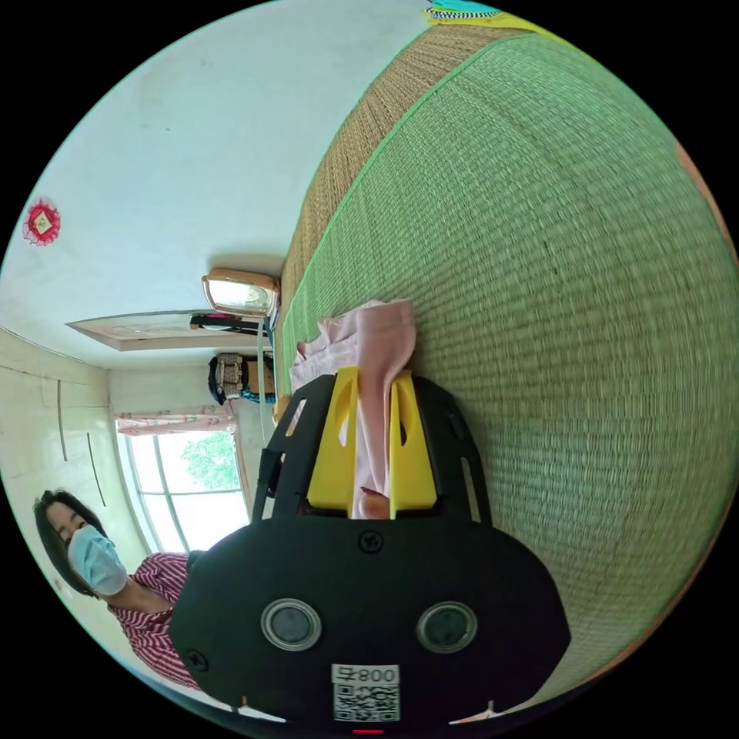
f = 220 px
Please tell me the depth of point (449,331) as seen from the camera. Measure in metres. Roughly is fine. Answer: Approx. 0.19 m
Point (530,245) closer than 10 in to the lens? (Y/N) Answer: Y
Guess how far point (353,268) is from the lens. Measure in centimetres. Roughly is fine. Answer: Approx. 35 cm
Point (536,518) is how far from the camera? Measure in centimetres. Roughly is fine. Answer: Approx. 11 cm
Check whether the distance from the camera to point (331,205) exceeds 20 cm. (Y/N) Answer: Y
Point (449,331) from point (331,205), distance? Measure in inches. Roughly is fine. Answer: Approx. 20 in
